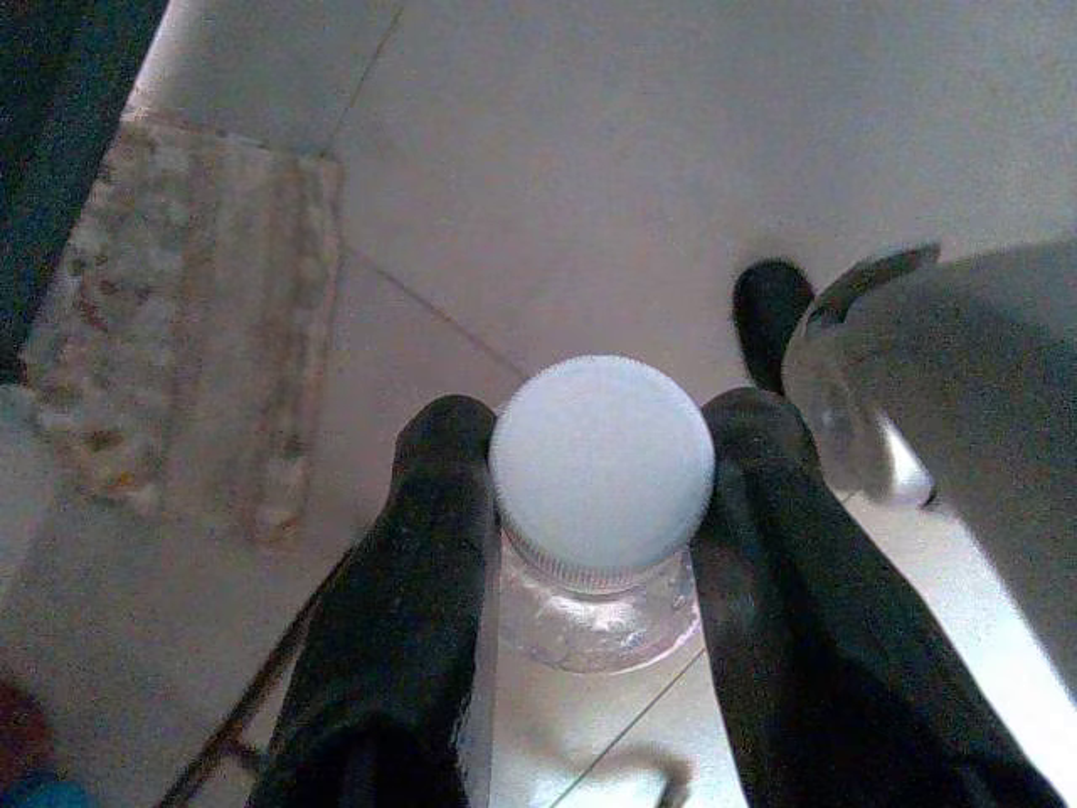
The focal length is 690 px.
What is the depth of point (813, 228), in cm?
58.4
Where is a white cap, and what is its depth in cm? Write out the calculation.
Pixel: (599, 450)
Edge pixels: (508, 532), (693, 403)
Span in the image = √((693 − 508)² + (532 − 403)²) = 226 px
True span ≈ 2.8 cm
Depth = focal length × true span ÷ span in the image = 690 × 2.8 ÷ 226 = 8.5 cm
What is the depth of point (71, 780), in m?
0.864
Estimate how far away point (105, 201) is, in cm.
65.2
